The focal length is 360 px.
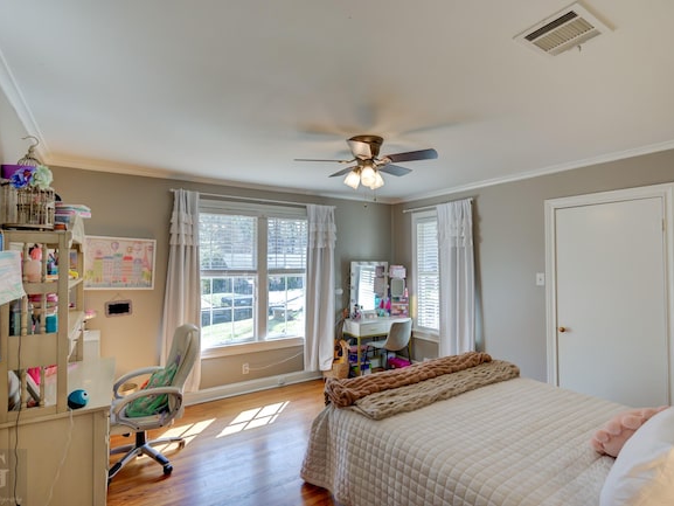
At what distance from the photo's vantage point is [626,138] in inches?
104

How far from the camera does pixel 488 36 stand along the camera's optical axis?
1444mm

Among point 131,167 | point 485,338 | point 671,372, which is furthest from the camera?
point 485,338

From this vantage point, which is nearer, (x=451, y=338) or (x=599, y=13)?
(x=599, y=13)

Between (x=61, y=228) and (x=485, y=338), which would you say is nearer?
(x=61, y=228)

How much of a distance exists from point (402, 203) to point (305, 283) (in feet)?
6.12

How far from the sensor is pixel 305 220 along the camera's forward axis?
178 inches

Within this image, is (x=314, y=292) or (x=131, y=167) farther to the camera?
(x=314, y=292)

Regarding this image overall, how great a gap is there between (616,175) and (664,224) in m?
0.53

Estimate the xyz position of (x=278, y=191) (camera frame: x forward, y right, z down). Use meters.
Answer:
(4.33, -0.71, -0.75)

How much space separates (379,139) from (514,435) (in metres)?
1.94

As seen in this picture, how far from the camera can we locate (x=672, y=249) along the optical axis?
2.75 metres

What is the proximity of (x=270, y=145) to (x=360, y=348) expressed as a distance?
2.86 meters

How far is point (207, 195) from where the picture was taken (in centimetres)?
386

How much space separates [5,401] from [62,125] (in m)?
1.75

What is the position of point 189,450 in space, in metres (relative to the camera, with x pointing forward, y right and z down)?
(2.85, -1.17, 1.57)

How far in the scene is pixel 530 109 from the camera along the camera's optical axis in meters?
2.12

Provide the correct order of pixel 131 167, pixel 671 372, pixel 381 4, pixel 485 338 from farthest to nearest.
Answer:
pixel 485 338
pixel 131 167
pixel 671 372
pixel 381 4

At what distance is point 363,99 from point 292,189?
98.7 inches

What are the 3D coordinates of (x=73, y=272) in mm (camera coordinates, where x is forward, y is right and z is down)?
(2253, -1665, 125)

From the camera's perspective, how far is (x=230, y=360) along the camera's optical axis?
4021 millimetres

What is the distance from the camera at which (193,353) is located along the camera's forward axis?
2.57 m

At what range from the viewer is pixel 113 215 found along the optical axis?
11.2 feet
